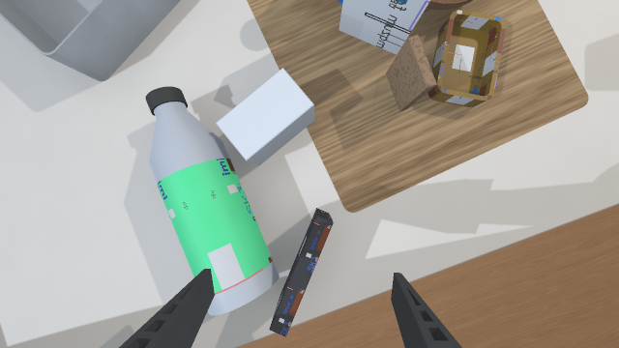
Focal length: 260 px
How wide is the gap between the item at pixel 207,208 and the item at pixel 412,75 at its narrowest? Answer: approximately 164 millimeters
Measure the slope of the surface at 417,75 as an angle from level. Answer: approximately 89 deg
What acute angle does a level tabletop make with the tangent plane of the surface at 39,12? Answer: approximately 0 deg
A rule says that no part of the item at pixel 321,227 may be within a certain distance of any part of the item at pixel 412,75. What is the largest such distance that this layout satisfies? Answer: approximately 121 millimeters
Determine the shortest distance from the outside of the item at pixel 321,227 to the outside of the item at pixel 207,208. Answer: approximately 8 millimeters
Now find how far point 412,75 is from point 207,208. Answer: approximately 190 millimeters
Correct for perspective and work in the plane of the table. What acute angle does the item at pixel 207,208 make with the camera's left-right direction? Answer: approximately 67 deg
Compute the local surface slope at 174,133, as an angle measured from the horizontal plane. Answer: approximately 29 deg
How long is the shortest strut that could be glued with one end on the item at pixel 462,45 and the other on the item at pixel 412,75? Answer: approximately 24 millimeters
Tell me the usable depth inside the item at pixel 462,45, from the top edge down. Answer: approximately 16 millimeters
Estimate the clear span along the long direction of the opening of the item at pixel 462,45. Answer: approximately 71 millimeters
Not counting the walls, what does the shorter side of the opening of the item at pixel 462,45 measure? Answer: approximately 43 millimeters
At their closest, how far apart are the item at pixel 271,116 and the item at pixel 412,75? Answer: approximately 81 millimeters
